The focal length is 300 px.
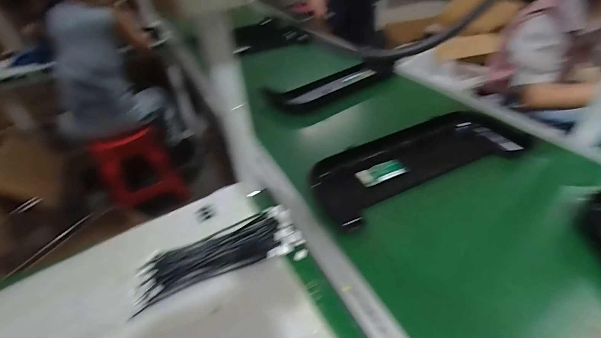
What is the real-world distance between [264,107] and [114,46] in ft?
2.701

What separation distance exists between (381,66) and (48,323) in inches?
44.09

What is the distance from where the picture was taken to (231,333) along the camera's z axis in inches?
16.89

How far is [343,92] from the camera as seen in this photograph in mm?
1110

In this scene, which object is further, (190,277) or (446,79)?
(446,79)

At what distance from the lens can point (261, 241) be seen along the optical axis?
53.4 cm

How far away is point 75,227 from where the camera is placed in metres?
1.065

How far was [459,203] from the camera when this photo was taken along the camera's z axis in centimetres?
62.0

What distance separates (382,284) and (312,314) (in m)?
0.172

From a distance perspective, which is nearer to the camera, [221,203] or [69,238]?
[221,203]

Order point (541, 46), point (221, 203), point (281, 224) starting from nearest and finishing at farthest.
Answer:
1. point (281, 224)
2. point (221, 203)
3. point (541, 46)

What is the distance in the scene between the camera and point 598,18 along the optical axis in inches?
39.39

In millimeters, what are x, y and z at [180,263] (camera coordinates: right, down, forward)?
(-201, 159, 507)

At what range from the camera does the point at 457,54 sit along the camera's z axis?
5.843 ft

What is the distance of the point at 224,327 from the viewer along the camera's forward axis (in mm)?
435

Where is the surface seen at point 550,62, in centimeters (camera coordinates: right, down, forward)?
(80.2, -34.1, 96.9)

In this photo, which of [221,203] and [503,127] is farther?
[503,127]

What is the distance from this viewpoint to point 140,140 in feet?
5.293

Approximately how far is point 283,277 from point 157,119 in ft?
5.087

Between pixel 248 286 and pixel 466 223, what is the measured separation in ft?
1.401

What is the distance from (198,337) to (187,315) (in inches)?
1.55

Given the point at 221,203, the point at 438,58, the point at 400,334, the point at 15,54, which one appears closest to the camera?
the point at 400,334

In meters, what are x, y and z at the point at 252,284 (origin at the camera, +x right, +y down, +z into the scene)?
(-0.076, 0.185, 0.481)
